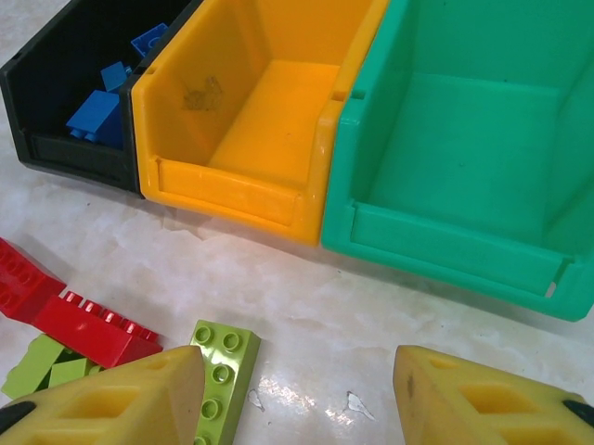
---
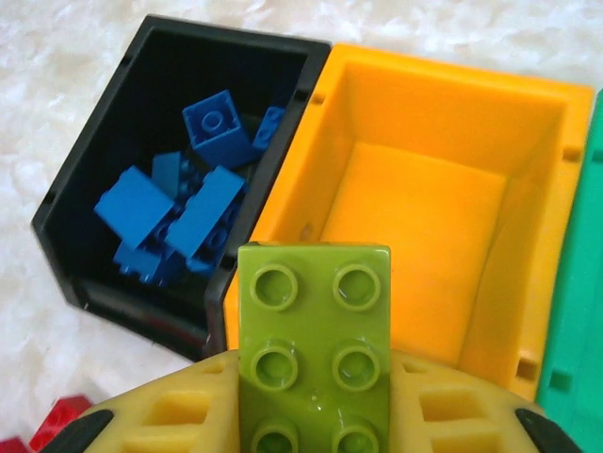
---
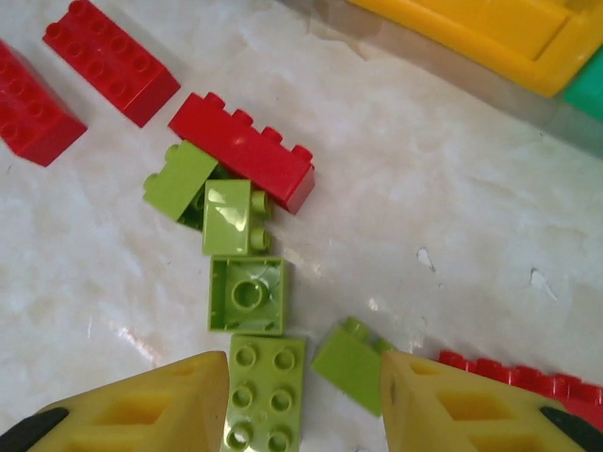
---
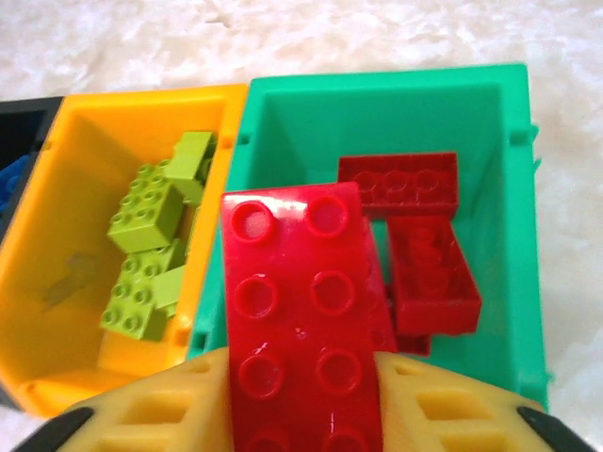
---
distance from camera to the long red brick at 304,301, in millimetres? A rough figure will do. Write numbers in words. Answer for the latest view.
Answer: seventy-nine millimetres
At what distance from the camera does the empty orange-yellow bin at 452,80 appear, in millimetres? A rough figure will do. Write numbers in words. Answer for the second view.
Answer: one hundred seventy-one millimetres
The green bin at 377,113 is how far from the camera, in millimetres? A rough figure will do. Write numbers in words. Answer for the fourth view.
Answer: one hundred sixty-nine millimetres
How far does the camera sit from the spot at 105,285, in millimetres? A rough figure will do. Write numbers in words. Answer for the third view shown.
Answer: one hundred eighty-five millimetres
